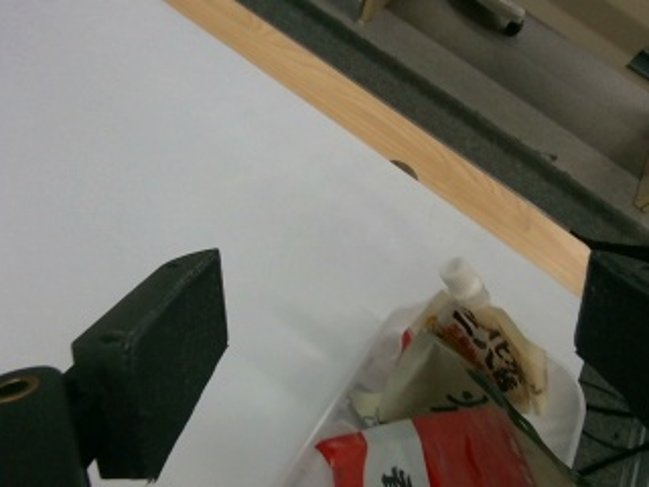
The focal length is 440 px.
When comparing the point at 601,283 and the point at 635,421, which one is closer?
the point at 601,283

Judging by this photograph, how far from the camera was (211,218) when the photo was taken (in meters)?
0.397

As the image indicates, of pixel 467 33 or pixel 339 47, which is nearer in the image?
pixel 339 47

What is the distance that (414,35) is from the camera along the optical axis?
1.564 m

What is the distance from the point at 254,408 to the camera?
0.333 metres

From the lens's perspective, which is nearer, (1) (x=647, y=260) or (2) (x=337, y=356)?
(2) (x=337, y=356)

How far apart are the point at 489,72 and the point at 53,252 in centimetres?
157.8

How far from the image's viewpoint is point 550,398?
0.308 m

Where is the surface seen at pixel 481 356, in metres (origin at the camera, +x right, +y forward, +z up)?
(0.102, 0.276, -0.073)

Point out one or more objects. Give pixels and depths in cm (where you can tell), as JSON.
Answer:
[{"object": "red-and-white packet", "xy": [410, 457]}, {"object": "tan spouted pouch", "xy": [481, 339], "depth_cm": 27.3}]

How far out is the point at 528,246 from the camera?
0.478 m

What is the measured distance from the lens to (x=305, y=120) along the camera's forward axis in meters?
0.470

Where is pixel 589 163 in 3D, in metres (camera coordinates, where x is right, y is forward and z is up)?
(0.915, 1.443, 0.277)

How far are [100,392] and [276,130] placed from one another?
413mm

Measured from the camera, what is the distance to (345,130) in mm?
476

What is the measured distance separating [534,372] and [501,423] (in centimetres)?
3.3

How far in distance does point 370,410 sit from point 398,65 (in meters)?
1.367

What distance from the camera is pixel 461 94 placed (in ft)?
4.831
